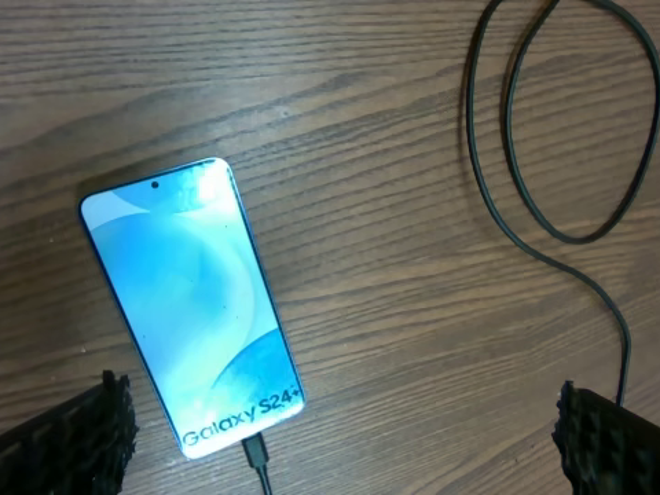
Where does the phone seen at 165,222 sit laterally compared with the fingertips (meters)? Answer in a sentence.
The lateral offset of the phone seen at 165,222 from the gripper fingertips is 0.092 m to the left.
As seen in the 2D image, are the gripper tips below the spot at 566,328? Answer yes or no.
Yes.
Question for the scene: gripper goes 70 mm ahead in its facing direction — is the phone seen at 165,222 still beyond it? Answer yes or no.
yes
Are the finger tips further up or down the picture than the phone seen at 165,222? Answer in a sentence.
The finger tips are further down in the picture.
